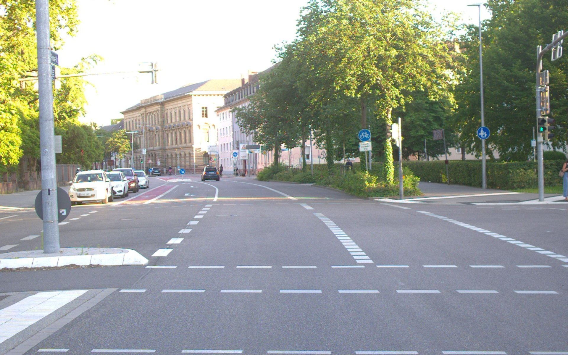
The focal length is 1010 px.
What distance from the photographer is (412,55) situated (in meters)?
42.2

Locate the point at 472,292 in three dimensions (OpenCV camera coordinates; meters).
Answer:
(2.30, 1.43, 12.28)

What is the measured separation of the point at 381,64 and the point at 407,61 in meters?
1.08

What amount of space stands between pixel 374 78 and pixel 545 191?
338 inches

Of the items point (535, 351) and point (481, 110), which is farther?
point (481, 110)

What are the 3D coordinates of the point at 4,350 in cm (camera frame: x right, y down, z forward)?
(-226, 143, 825)

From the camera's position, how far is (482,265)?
611 inches

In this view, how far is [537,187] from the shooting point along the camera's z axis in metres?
44.3

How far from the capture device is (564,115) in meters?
44.0

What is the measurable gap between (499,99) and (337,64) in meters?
8.01

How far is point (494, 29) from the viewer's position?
2154 inches

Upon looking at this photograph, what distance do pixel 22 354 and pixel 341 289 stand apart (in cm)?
513

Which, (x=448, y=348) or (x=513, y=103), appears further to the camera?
(x=513, y=103)

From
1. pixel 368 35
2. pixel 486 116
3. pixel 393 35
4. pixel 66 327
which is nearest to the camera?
pixel 66 327

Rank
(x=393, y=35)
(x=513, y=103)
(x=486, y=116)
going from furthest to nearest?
(x=513, y=103) > (x=486, y=116) > (x=393, y=35)

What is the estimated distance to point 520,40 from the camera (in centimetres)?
4753

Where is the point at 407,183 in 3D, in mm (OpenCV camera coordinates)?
(5448, 413, 44045)

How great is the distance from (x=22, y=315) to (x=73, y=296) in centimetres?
149

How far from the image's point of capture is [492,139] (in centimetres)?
4740

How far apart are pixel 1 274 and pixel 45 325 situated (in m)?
5.85

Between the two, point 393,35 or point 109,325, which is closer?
point 109,325

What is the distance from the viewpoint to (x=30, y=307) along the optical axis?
10.8 m

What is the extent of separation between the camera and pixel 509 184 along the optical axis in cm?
4629
